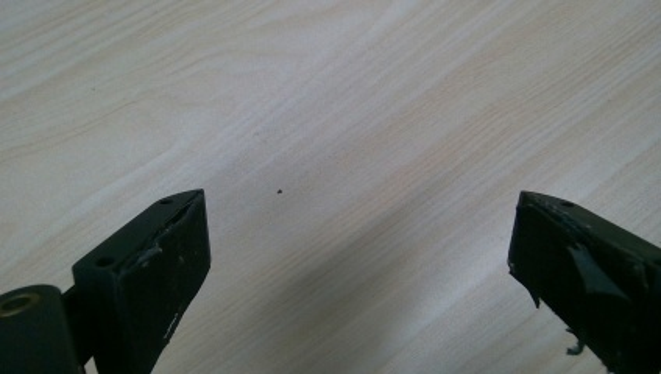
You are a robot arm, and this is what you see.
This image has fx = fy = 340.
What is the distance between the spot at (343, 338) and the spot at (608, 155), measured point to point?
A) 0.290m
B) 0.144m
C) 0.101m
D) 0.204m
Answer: B
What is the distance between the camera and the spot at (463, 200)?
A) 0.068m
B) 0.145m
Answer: B
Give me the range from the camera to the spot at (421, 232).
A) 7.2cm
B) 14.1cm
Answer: B
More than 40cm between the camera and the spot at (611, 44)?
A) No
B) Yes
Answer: A
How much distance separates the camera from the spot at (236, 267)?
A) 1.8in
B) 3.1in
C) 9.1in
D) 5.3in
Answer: D
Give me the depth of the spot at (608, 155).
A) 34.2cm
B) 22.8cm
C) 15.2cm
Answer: C
